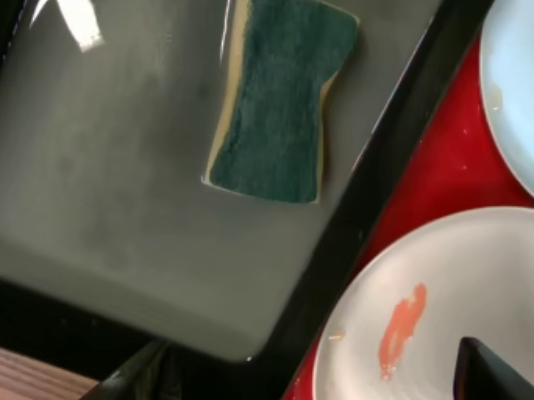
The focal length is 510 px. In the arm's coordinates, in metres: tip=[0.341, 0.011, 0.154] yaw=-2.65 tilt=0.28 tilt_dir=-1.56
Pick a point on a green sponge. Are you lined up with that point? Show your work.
Green sponge: at (291, 39)
Going straight down, the gripper lands at: (275, 200)
Gap right in the image ≈ 0.006 m
Gap up in the image ≈ 0.069 m
Image right, in the arm's axes = (cos(yaw), sin(yaw)) = (cos(-2.65), sin(-2.65)) = (-0.882, -0.472)
Image up, in the arm's axes = (-sin(yaw), cos(yaw)) = (0.472, -0.882)
Move = gap right * image right + gap up * image up = 0.006 * (-0.882, -0.472) + 0.069 * (0.472, -0.882) = (0.027, -0.064) m
Target = tip + move = (0.341, 0.011) + (0.027, -0.064) = (0.368, -0.053) m
Length of the move = sqrt(0.027^2 + (-0.064)^2) = 0.069 m
Lined up (within 0.02 m)? 0.069 >= 0.02, so no
